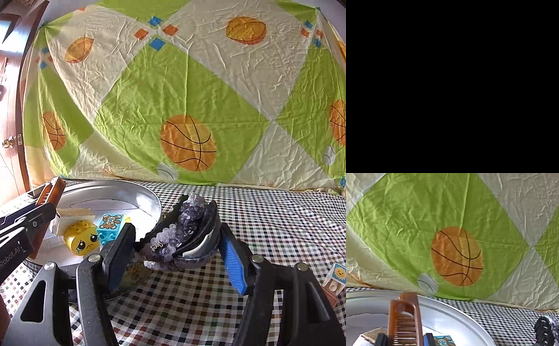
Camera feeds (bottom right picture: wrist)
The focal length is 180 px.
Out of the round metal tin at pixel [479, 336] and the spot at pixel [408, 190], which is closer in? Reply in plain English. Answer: That would be the round metal tin at pixel [479, 336].
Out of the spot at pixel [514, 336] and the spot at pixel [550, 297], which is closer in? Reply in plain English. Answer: That would be the spot at pixel [514, 336].
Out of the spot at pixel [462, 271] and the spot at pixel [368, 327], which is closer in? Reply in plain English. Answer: That would be the spot at pixel [368, 327].
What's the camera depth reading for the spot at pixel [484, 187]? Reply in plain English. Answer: Maybe 468 mm.
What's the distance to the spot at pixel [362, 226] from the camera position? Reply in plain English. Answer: Looks like 416 mm.
